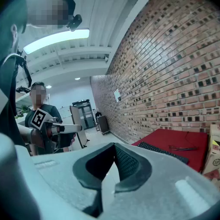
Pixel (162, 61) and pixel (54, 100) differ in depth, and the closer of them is pixel (162, 61).
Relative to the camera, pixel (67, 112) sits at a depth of 224cm.
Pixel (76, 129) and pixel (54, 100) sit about 608cm from each other.
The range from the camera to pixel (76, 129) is 21cm.
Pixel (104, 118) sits 363cm from the camera.
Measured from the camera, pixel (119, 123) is 206cm away.
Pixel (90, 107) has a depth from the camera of 525cm.
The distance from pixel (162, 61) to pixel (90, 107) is 525cm.
